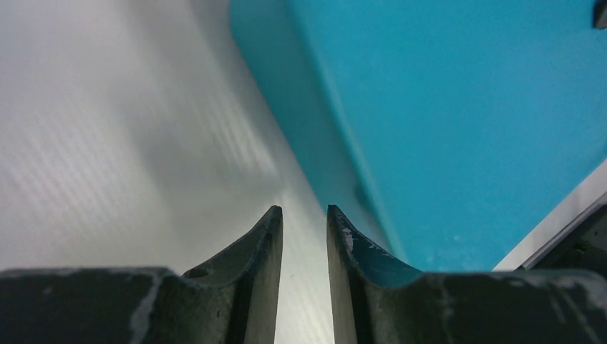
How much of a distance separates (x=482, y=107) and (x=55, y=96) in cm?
17.9

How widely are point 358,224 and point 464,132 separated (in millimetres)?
63

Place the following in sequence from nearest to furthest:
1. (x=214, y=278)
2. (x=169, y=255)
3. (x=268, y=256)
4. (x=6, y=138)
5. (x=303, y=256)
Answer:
(x=214, y=278) → (x=268, y=256) → (x=6, y=138) → (x=169, y=255) → (x=303, y=256)

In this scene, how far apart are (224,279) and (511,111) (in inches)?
6.00

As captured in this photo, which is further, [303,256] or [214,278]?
[303,256]

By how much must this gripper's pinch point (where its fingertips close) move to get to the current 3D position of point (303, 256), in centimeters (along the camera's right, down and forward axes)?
(-0.1, 3.1, 3.7)

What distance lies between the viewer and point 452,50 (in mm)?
126

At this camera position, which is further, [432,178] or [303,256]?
[303,256]

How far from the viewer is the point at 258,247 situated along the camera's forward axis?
0.09 meters

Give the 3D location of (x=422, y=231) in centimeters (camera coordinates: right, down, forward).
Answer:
(5.1, 2.6, 13.7)

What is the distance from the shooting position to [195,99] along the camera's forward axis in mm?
143

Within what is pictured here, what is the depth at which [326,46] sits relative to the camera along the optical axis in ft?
0.34

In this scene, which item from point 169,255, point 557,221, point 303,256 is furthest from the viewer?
point 557,221

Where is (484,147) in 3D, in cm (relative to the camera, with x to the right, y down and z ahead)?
(8.3, -1.2, 14.5)

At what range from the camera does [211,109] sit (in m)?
0.15

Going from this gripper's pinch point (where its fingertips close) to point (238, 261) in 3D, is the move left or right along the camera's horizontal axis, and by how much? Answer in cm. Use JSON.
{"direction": "left", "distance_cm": 1.7}

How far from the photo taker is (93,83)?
12.4 centimetres

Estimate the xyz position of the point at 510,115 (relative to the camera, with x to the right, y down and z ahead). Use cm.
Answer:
(9.8, -2.8, 15.0)

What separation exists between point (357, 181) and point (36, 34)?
13.2 centimetres

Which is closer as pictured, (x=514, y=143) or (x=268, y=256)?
(x=268, y=256)

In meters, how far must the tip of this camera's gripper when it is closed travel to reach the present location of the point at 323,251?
0.05

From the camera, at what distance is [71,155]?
125mm

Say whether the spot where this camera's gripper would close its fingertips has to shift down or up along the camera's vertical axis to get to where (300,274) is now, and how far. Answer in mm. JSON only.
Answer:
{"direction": "down", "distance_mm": 43}

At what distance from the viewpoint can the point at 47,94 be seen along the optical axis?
0.387ft

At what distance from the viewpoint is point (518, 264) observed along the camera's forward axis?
0.31 meters

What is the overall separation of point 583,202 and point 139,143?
450 mm

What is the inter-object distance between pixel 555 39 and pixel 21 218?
25.3 cm
